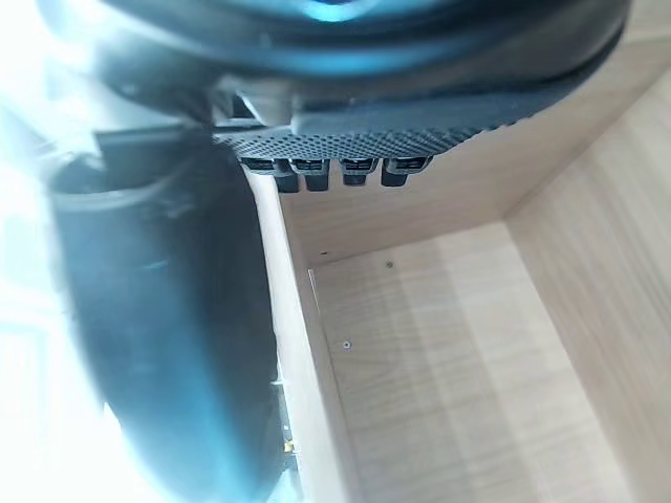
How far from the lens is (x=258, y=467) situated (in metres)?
0.067

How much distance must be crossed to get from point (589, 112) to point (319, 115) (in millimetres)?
391

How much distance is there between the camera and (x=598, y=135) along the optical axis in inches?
13.95

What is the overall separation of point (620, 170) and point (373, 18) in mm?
433

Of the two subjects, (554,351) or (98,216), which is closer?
(98,216)

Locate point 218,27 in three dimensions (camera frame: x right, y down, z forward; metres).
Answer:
(-0.014, -0.026, 0.036)

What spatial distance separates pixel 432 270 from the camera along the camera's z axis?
0.464 metres

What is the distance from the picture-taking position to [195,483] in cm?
6.3

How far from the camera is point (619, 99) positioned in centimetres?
31.0

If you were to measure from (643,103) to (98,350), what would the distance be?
0.460 meters

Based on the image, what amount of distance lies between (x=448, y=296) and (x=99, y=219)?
1.481 ft

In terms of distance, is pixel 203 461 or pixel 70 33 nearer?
pixel 70 33

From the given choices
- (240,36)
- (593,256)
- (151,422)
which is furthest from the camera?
(593,256)

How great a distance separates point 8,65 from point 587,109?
459 millimetres

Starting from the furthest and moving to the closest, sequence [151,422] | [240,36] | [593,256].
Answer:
[593,256], [151,422], [240,36]

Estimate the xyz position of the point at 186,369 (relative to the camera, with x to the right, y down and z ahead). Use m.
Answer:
(-0.029, 0.022, 0.060)

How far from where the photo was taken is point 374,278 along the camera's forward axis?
454 millimetres

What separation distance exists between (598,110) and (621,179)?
0.082m

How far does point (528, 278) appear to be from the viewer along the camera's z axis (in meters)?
0.471

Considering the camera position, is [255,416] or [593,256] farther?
[593,256]

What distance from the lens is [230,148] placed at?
5.9cm

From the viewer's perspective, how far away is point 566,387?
42.2 centimetres

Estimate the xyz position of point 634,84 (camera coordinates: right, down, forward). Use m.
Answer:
(0.280, -0.162, 0.297)
